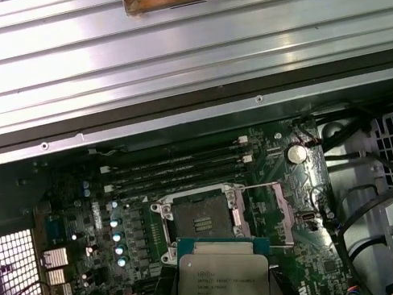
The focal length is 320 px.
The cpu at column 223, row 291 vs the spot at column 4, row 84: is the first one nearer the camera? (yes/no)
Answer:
Yes
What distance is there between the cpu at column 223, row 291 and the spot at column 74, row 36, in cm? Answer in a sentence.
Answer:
The vector from the cpu at column 223, row 291 to the spot at column 74, row 36 has a length of 34.6 cm.
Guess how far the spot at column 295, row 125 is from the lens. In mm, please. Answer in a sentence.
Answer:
In camera coordinates, the spot at column 295, row 125 has a depth of 344 mm.
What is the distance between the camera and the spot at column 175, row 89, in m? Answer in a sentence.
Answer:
The camera sees the spot at column 175, row 89 at a depth of 0.370 m.
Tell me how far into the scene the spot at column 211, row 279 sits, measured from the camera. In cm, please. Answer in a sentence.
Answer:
The distance between the lens and the spot at column 211, row 279 is 14.8 cm.
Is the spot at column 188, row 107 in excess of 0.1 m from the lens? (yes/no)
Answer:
Yes
